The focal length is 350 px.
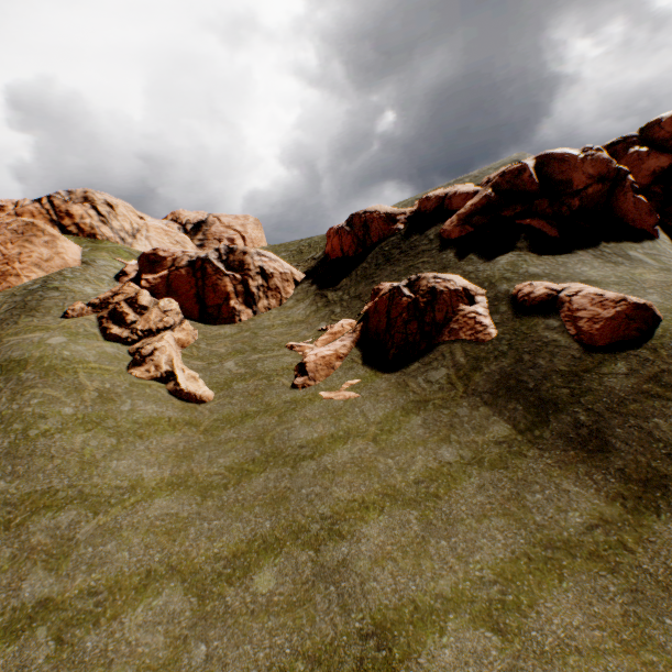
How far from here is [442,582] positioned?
8224mm

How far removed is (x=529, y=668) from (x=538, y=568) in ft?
6.75

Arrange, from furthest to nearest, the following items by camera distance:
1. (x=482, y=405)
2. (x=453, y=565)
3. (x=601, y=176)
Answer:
(x=601, y=176) → (x=482, y=405) → (x=453, y=565)

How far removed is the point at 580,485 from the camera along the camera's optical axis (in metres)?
9.66

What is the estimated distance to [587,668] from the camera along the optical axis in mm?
6594

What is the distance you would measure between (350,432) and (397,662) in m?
7.06

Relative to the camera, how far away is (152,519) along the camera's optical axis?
10590 millimetres

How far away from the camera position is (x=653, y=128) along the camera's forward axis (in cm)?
2486

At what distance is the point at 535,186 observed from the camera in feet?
68.1

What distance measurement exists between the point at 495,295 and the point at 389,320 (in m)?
5.11

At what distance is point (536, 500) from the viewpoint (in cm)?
962

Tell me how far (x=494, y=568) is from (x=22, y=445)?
15.3 metres

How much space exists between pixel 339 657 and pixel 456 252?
19.2 meters

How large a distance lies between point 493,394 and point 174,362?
1496 centimetres

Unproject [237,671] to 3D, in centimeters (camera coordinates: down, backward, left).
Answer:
(691, -730, 204)

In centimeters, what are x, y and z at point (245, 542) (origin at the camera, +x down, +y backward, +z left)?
(577, -986, 252)

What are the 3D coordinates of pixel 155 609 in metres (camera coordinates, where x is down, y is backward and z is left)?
(6.57, -8.48, 4.33)

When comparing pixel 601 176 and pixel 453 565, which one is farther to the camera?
pixel 601 176

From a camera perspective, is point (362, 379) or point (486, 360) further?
point (362, 379)

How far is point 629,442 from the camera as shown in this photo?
991cm

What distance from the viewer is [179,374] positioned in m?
17.1

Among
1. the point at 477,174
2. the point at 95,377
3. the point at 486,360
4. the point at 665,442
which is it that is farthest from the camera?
the point at 477,174

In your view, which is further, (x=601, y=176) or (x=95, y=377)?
(x=601, y=176)
